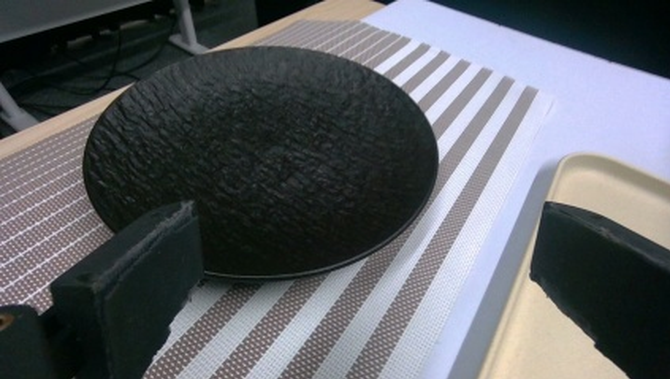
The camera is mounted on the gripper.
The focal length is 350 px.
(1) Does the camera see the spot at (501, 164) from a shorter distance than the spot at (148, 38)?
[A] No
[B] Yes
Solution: [B] Yes
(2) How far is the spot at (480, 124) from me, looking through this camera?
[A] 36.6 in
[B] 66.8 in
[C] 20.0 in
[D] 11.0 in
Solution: [D] 11.0 in
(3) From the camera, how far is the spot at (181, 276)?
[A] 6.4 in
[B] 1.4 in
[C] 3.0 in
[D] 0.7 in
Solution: [C] 3.0 in
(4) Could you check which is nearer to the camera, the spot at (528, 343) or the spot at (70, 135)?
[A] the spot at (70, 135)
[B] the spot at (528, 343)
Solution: [B] the spot at (528, 343)
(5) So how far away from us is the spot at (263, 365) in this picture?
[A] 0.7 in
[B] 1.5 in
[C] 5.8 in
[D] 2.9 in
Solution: [C] 5.8 in
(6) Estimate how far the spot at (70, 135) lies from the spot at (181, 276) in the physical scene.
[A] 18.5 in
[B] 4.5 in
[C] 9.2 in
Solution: [C] 9.2 in
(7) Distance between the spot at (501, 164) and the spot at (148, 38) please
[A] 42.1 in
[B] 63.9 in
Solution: [B] 63.9 in
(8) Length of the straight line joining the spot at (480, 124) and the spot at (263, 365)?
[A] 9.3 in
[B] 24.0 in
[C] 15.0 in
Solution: [A] 9.3 in
